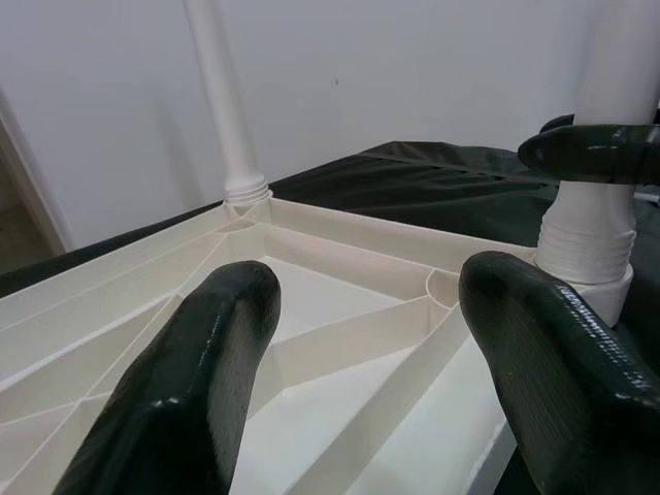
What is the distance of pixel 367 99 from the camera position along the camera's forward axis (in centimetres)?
81.2

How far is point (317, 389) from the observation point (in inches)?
9.36

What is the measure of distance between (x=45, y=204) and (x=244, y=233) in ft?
1.150

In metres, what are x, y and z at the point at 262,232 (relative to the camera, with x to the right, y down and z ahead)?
(-0.069, -0.014, 0.404)

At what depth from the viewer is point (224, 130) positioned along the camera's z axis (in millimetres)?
433

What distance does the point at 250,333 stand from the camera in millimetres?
81

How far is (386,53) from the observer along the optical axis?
31.42 inches

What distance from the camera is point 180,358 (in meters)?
0.061

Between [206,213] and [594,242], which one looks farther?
[206,213]

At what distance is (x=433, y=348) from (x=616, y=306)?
0.487 ft

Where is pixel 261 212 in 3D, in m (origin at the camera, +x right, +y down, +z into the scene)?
(-0.074, -0.035, 0.424)

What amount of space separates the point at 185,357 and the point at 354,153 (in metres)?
0.797

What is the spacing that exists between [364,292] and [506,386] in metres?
0.242

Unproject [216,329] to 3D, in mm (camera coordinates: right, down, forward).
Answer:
(-19, 13, 67)

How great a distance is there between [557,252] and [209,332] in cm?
26.7

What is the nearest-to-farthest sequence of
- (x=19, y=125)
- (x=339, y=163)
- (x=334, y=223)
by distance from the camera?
(x=334, y=223) < (x=19, y=125) < (x=339, y=163)

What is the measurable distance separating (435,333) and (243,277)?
14.4 cm

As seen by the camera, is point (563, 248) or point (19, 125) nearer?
point (563, 248)

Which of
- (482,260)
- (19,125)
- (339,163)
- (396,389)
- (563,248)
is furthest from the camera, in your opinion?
(339,163)

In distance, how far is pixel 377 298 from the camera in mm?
312

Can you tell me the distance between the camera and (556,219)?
27.4 cm

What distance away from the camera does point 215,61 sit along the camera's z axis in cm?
41.6
